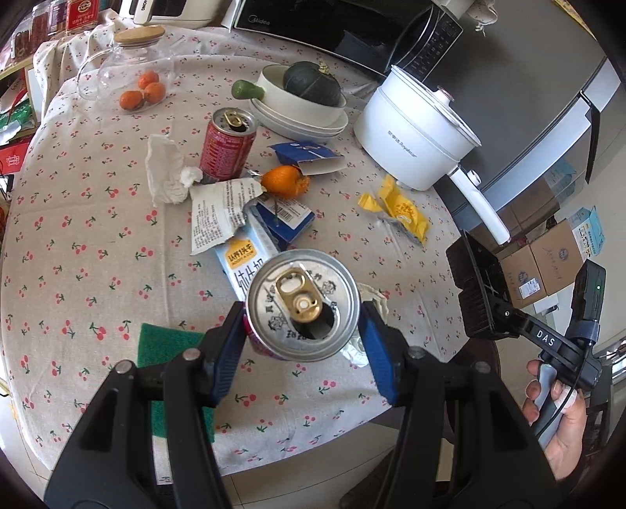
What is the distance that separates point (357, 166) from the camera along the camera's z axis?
1.321 feet

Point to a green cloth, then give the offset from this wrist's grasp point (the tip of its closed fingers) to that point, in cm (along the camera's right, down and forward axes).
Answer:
(164, 340), offset (-10.0, 3.4, 1.5)

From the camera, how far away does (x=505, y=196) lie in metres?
0.430

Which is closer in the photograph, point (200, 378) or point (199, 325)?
point (200, 378)

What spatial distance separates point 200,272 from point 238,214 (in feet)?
0.233

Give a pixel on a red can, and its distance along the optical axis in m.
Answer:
(229, 142), 0.204 m

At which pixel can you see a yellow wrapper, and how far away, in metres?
(398, 207), 0.366 metres

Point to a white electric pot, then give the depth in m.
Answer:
[414, 137], 0.349 m

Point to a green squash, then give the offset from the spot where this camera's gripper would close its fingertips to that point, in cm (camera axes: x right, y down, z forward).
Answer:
(308,90), offset (1.0, -27.1, 18.0)

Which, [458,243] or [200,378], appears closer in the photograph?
[200,378]

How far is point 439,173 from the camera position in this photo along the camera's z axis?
40.3 centimetres

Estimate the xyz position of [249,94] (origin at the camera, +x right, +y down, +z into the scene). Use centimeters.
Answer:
(-7.4, -21.5, 28.6)

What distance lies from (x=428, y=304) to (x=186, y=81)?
56.4 centimetres

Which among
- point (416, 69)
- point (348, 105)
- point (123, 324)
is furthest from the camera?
point (348, 105)

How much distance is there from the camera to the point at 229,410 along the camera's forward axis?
0.163 metres

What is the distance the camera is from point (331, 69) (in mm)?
434

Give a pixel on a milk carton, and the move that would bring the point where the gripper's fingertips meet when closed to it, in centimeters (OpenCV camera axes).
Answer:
(243,258), offset (-4.9, -2.5, 6.6)

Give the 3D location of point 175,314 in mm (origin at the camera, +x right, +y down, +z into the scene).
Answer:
(-111, 60, 184)

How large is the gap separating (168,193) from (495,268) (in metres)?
0.392

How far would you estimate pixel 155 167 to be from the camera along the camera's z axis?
19.4cm

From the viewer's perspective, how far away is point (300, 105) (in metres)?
0.300

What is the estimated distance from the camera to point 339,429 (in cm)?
19.5

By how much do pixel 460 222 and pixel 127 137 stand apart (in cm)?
76.0
